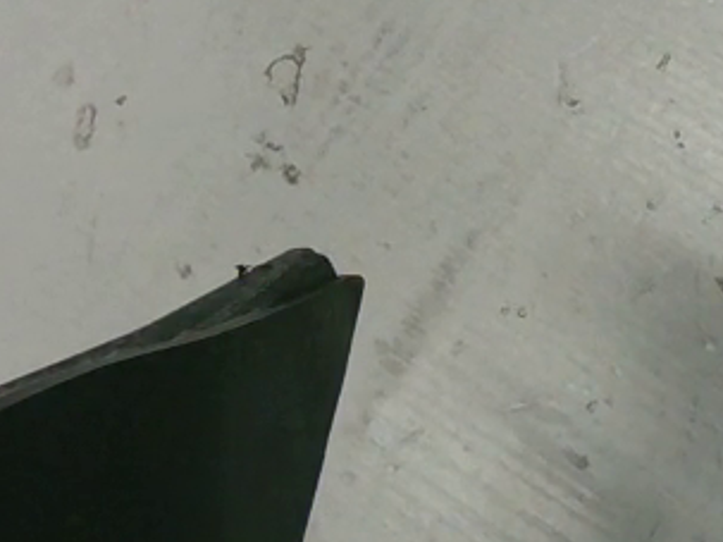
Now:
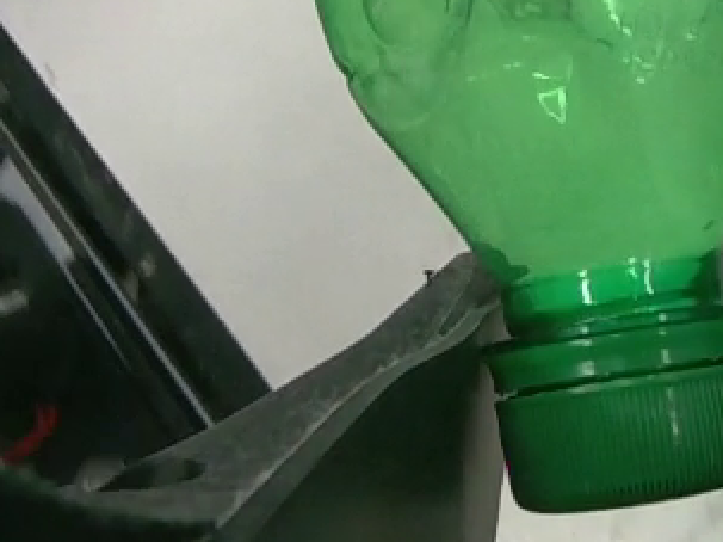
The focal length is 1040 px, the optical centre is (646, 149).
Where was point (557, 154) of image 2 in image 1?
moved
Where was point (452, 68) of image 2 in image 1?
moved
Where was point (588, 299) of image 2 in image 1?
moved
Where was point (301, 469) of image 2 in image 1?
on the gripper
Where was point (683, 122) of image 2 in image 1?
moved
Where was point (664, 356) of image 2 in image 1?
moved
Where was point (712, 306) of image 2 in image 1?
moved
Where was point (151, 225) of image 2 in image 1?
out of view
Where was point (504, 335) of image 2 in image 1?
on the gripper
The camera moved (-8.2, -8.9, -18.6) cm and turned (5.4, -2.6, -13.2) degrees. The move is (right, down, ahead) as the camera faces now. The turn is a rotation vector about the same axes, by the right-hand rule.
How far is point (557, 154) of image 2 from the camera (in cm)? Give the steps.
Same point in image 1: it moved, so can't triangulate
Depth ≈ 11.6 cm
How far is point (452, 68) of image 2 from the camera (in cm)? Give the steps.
Same point in image 1: it moved, so can't triangulate
Depth ≈ 11.7 cm
